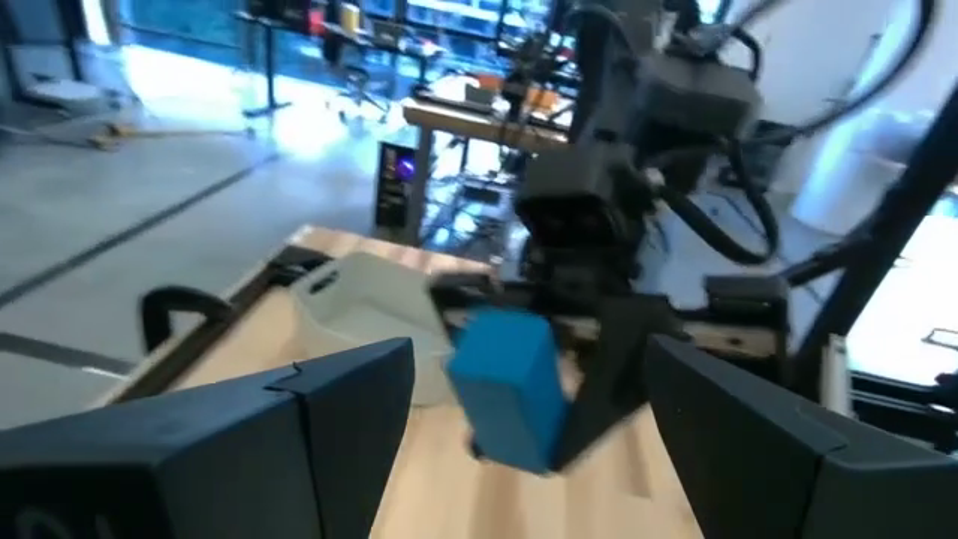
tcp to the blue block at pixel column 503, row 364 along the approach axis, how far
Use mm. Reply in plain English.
The fingertips would come level with the blue block at pixel column 503, row 364 after a forward move of 50 millimeters.
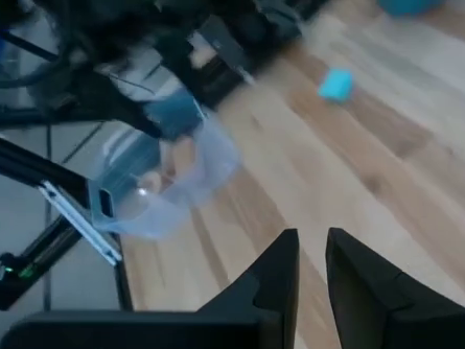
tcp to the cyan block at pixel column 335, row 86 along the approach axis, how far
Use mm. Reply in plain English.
The fingertips would come level with the cyan block at pixel column 335, row 86 after a forward move of 311 millimeters.
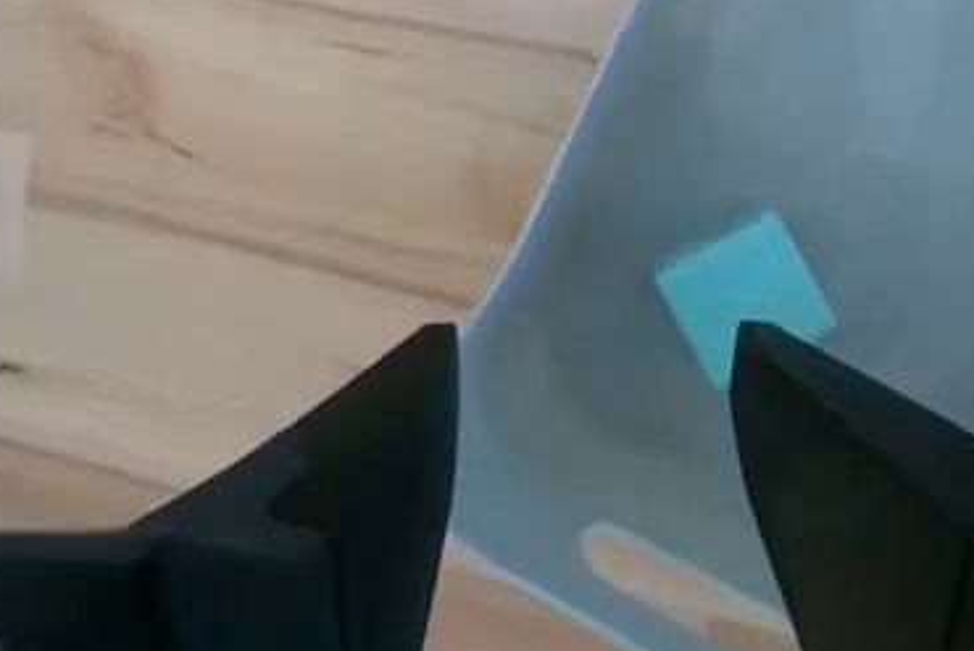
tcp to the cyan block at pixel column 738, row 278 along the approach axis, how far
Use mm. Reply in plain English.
The fingertips would come level with the cyan block at pixel column 738, row 278 after a forward move of 92 millimeters.
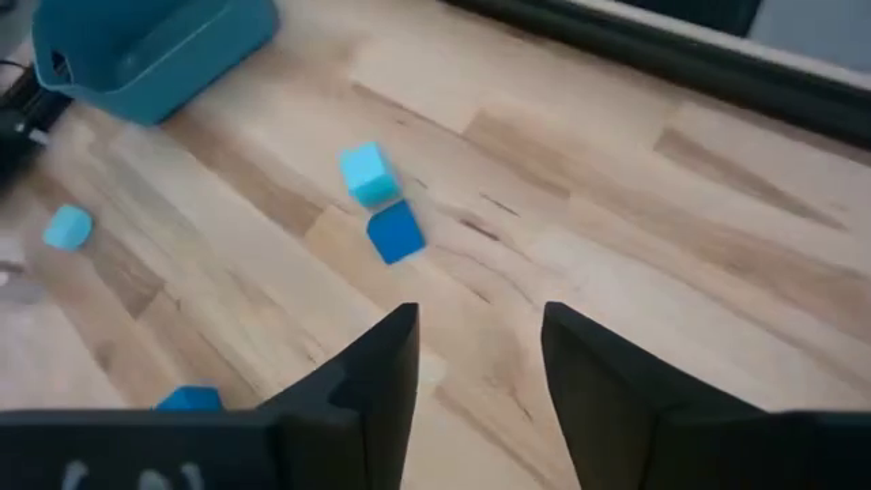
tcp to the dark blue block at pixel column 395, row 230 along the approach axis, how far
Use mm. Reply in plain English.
The fingertips would come level with the dark blue block at pixel column 395, row 230 after a forward move of 185 millimeters.
